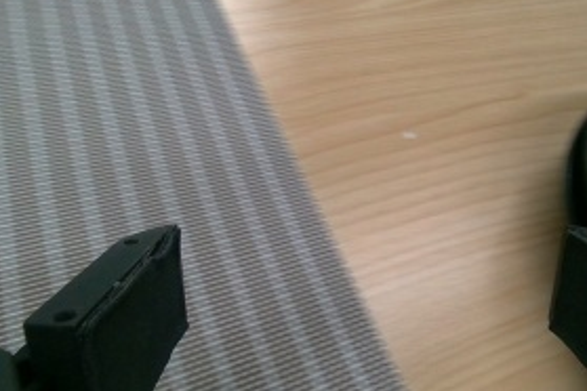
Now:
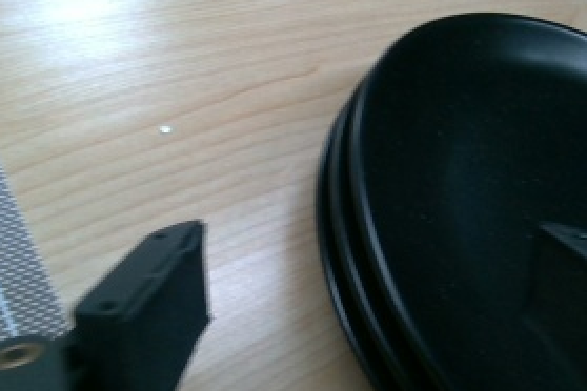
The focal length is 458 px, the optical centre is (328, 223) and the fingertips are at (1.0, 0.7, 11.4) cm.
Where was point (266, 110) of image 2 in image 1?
[486, 127]
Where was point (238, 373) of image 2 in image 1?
[487, 348]
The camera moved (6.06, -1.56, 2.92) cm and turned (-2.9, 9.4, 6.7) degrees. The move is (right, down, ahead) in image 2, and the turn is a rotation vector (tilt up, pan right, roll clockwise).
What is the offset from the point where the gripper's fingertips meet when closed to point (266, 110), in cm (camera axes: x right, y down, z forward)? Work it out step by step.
In image 1: (486, 127)
Lens distortion: small
Without the rotation = (486, 127) rotated by (2.9, -9.4, -6.7) degrees = (394, 94)
Parallax in x = 394 - 266 = 128 px
Pixels from centre = 394 - 328 = 66 px
Depth = (focal length * move right - pixels from centre * move ahead) / parallax = (458 * 6.06 - 66 * 2.92) / 128 = (2775.48 - 192.72) / 128 = 2582.76 / 128 = 20.2 cm
Right of the camera = (x - centre x) * depth / focal length = (266 - 328) * 20.2 / 458 = -2.7 cm
Down from the camera = (y - centre y) * depth / focal length = (110 - 223) * 20.2 / 458 = -5.0 cm
Offset = (right, down, depth) - fingertips = (-2.7, -5.0, 20.2) - (1.0, 0.7, 11.4) = (-3.7, -5.7, 8.8) cm
Between the fingers? no
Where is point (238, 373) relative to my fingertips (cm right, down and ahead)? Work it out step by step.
In image 1: (487, 348)
Lens distortion: small
Without the rotation = (487, 348) rotated by (2.9, -9.4, -6.7) degrees = (417, 305)
Parallax in x = 417 - 238 = 179 px
Pixels from centre = 417 - 328 = 89 px
Depth = (focal length * move right - pixels from centre * move ahead) / parallax = (458 * 6.06 - 89 * 2.92) / 179 = (2775.48 - 259.88) / 179 = 2515.6 / 179 = 14.1 cm
Right of the camera = (x - centre x) * depth / focal length = (238 - 328) * 14.1 / 458 = -2.8 cm
Down from the camera = (y - centre y) * depth / focal length = (373 - 223) * 14.1 / 458 = 4.6 cm
Offset = (right, down, depth) - fingertips = (-2.8, 4.6, 14.1) - (1.0, 0.7, 11.4) = (-3.8, 3.9, 2.7) cm
Between the fingers? no
